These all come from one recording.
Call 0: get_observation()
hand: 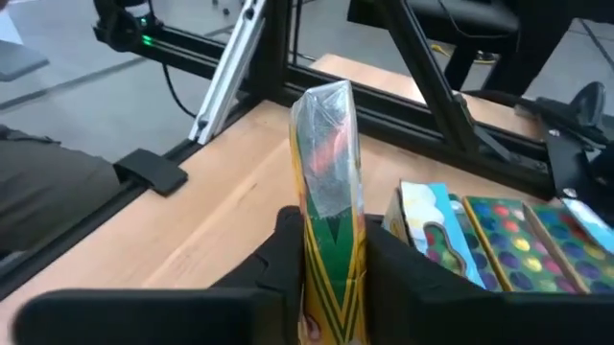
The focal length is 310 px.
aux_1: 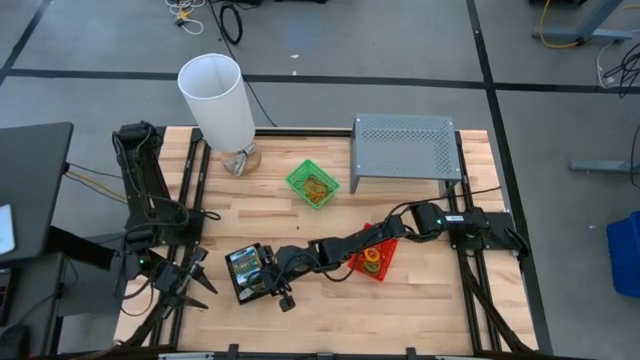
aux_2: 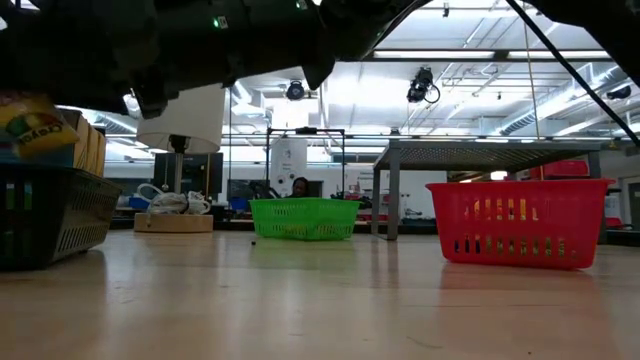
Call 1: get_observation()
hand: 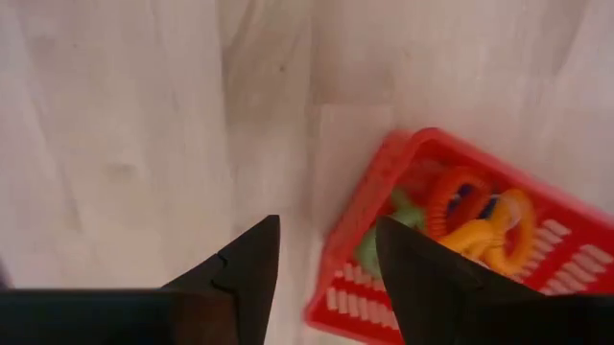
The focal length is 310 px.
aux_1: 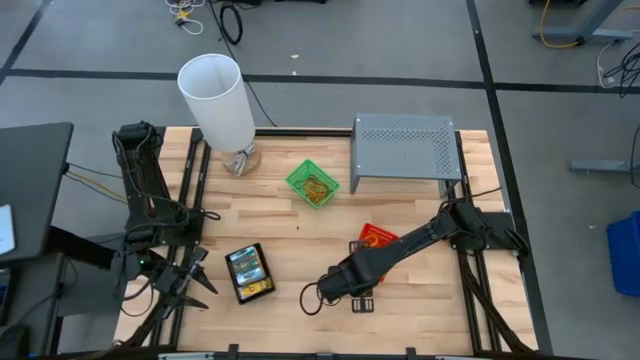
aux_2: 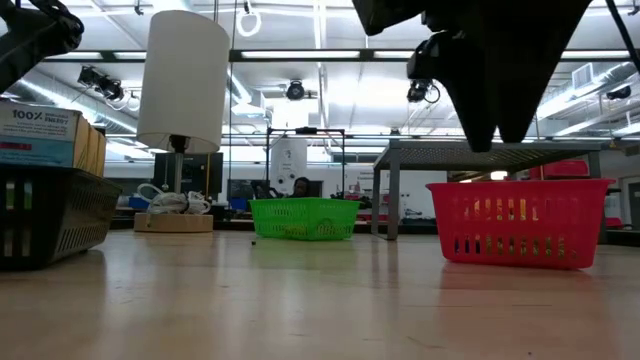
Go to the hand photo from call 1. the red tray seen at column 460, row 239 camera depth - 15.7 centimeters
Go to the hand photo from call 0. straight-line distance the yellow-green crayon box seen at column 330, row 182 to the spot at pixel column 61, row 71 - 230.4 centimeters
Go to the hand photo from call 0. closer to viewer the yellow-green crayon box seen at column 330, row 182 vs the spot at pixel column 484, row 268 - the yellow-green crayon box seen at column 330, row 182
